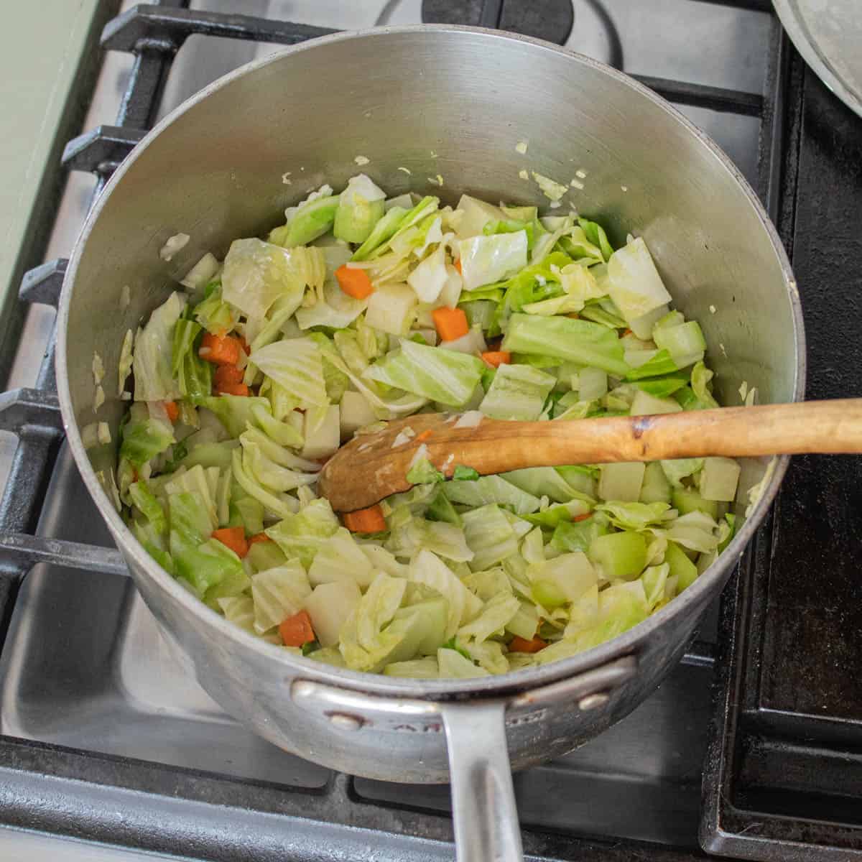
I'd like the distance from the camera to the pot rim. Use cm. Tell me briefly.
The distance between the lens and the pot rim is 40.8 cm.

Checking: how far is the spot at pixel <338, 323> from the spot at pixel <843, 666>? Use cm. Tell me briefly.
The spot at pixel <338, 323> and the spot at pixel <843, 666> are 21.9 cm apart.

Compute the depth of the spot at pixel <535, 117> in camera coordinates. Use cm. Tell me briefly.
Relative to the camera, the spot at pixel <535, 117> sits at a depth of 54.5 cm.

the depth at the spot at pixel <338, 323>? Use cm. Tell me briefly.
Along the camera's viewing axis, the spot at pixel <338, 323> is 57.0 cm out.

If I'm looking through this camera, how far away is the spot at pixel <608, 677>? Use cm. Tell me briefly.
Relative to the camera, the spot at pixel <608, 677> sits at a depth of 42.3 cm.

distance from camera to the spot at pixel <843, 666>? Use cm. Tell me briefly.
The spot at pixel <843, 666> has a depth from the camera of 49.3 cm.

